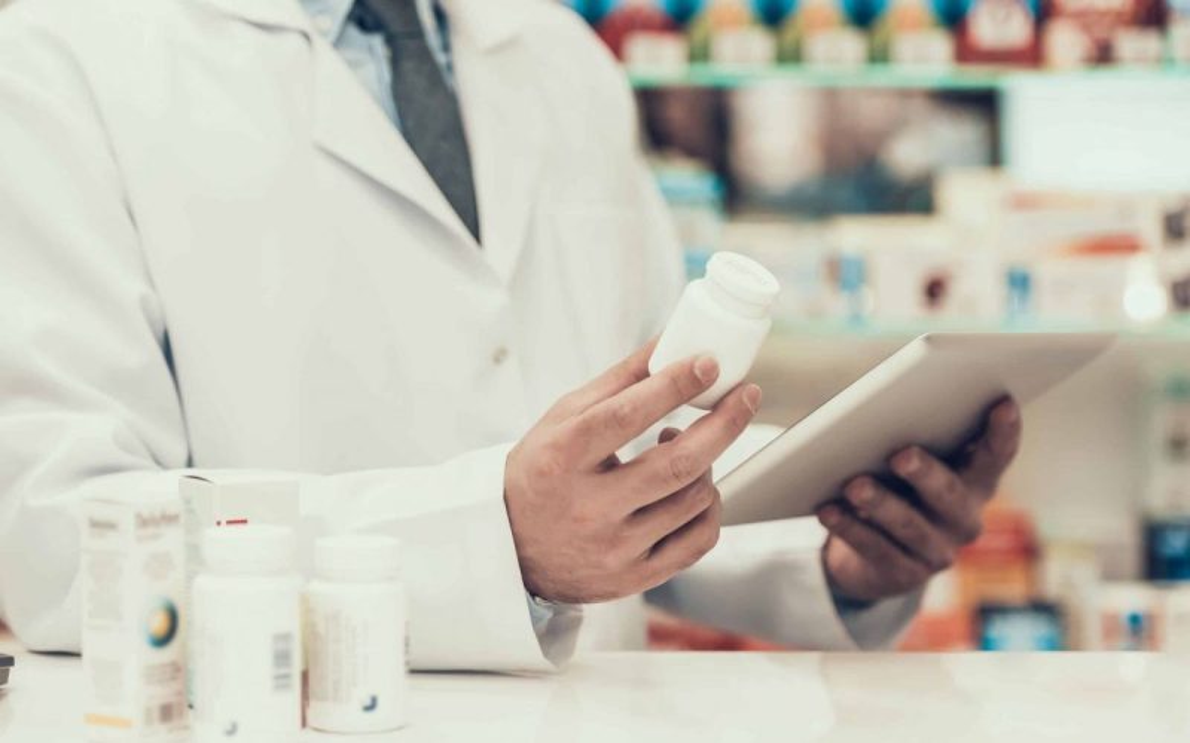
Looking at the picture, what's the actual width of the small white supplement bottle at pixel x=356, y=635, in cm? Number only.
4.4
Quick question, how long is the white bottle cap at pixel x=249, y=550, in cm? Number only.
3.9
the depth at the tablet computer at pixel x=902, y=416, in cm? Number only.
136.8
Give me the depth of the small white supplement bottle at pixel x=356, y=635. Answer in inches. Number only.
44.9
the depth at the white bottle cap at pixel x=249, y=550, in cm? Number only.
110.8
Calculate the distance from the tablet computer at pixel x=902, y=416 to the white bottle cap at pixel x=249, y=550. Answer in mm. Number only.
411
